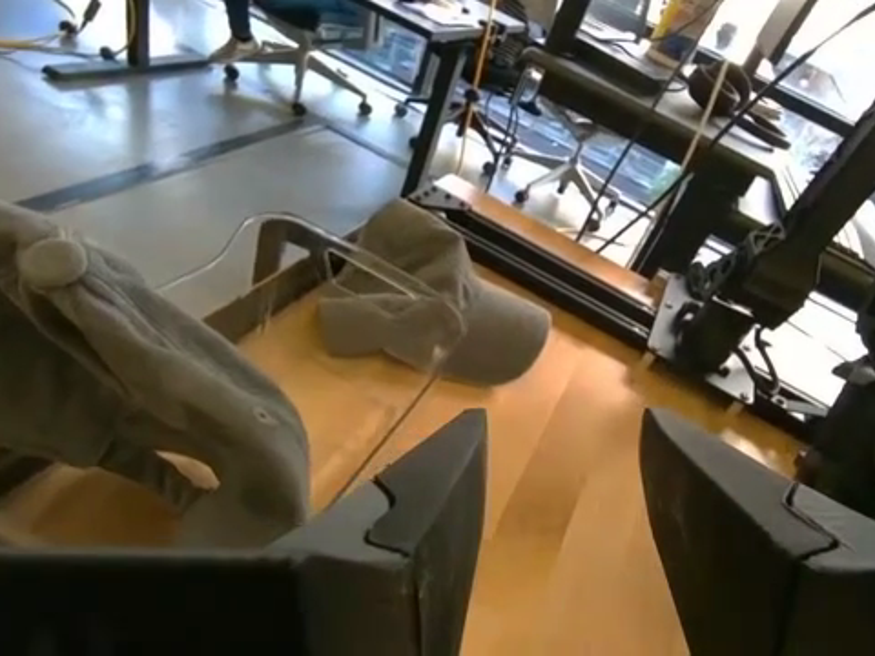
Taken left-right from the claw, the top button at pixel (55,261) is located 0.145 m to the left.
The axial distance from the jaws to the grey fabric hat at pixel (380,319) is 0.339 m.
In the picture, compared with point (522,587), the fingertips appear higher.
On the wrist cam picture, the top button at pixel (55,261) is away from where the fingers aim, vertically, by 0.017 m up.
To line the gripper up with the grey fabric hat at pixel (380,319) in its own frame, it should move 0.114 m to the left and 0.091 m down.
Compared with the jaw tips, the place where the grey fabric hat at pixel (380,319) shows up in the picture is higher.
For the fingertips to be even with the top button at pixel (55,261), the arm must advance 0.073 m.
